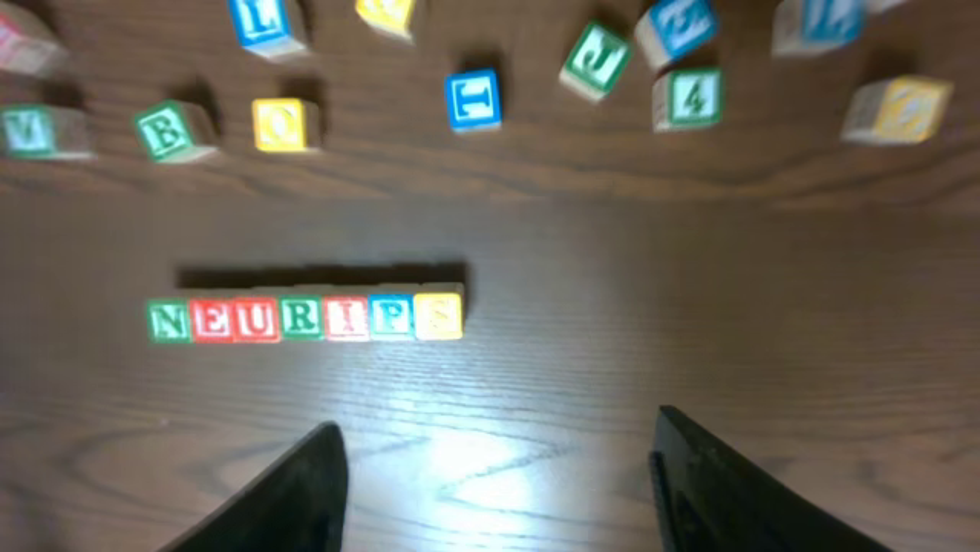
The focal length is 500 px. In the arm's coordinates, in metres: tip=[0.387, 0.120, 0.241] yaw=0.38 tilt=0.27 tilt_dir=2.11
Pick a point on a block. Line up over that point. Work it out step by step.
Block: at (597, 62)
Spot straight below the gripper: (503, 264)
Gap right in the image ≈ 0.053 m
Gap up in the image ≈ 0.123 m
Image right, in the arm's axes = (cos(yaw), sin(yaw)) = (cos(0.38), sin(0.38)) = (0.929, 0.371)
Image up, in the arm's axes = (-sin(yaw), cos(yaw)) = (-0.371, 0.929)
Move = gap right × image right + gap up × image up = 0.053 × (0.929, 0.371) + 0.123 × (-0.371, 0.929) = (0.004, 0.134) m
Target = tip + move = (0.387, 0.120) + (0.004, 0.134) = (0.391, 0.254) m
Length of the move = √(0.004² + 0.134²) = 0.134 m
Lined up already (within 0.02 m)? 0.134 ≥ 0.02, so no
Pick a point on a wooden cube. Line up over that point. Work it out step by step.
Wooden cube: at (896, 112)
Spot straight below the gripper: (503, 264)
Gap right in the image ≈ 0.225 m
Gap up in the image ≈ 0.095 m
Image right, in the arm's axes = (cos(yaw), sin(yaw)) = (cos(0.38), sin(0.38)) = (0.929, 0.371)
Image up, in the arm's axes = (-sin(yaw), cos(yaw)) = (-0.371, 0.929)
Move = gap right × image right + gap up × image up = 0.225 × (0.929, 0.371) + 0.095 × (-0.371, 0.929) = (0.174, 0.172) m
Target = tip + move = (0.387, 0.120) + (0.174, 0.172) = (0.561, 0.292) m
Length of the move = √(0.174² + 0.172²) = 0.245 m
Lined up already (within 0.02 m)? 0.245 ≥ 0.02, so no
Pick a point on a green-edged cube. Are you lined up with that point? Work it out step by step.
Green-edged cube: at (689, 91)
Spot straight below the gripper: (503, 264)
Gap right in the image ≈ 0.107 m
Gap up in the image ≈ 0.107 m
Image right, in the arm's axes = (cos(yaw), sin(yaw)) = (cos(0.38), sin(0.38)) = (0.929, 0.371)
Image up, in the arm's axes = (-sin(yaw), cos(yaw)) = (-0.371, 0.929)
Move = gap right × image right + gap up × image up = 0.107 × (0.929, 0.371) + 0.107 × (-0.371, 0.929) = (0.060, 0.139) m
Target = tip + move = (0.387, 0.120) + (0.060, 0.139) = (0.447, 0.259) m
Length of the move = √(0.060² + 0.139²) = 0.151 m
Lined up (within 0.02 m)? 0.151 ≥ 0.02, so no
